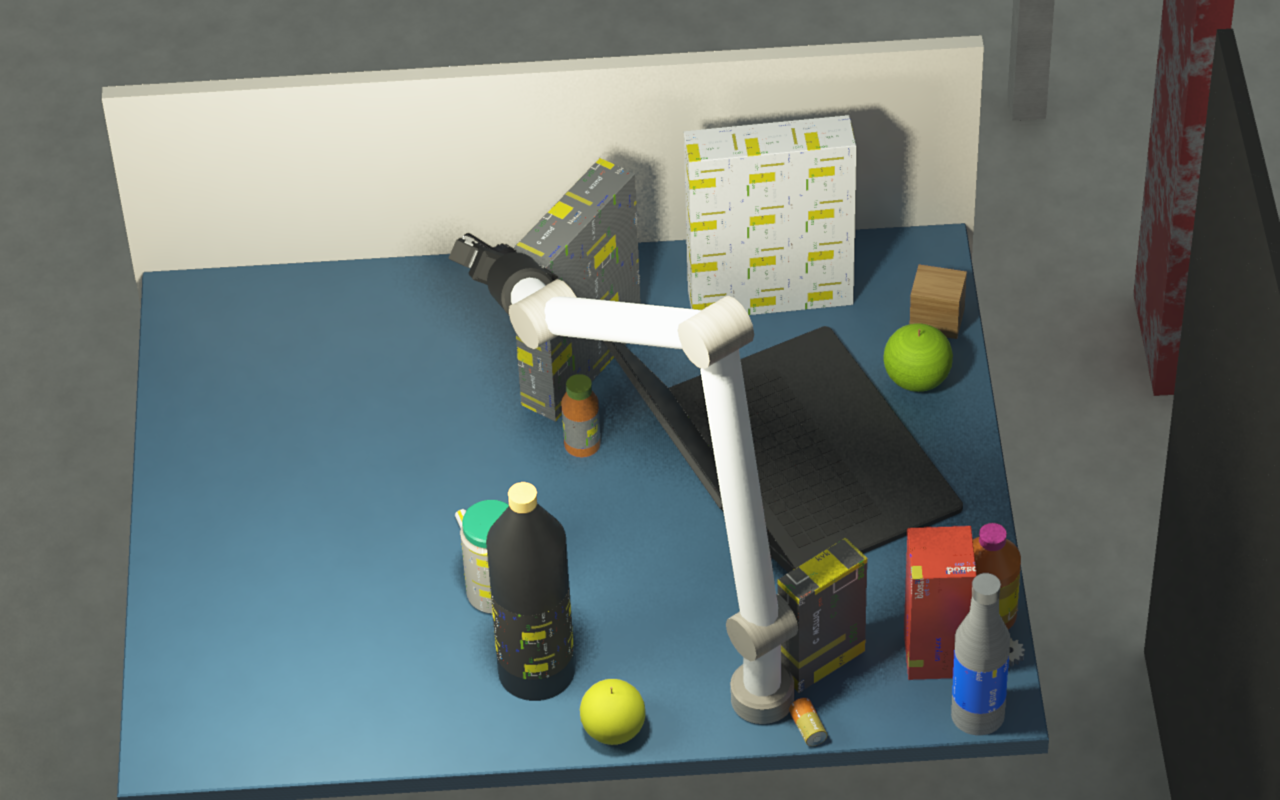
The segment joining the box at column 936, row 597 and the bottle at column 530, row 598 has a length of 0.45 m.
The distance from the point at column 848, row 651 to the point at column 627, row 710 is 0.28 m.
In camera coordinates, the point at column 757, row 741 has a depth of 4.15 m.
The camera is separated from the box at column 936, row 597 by 4.09 m.
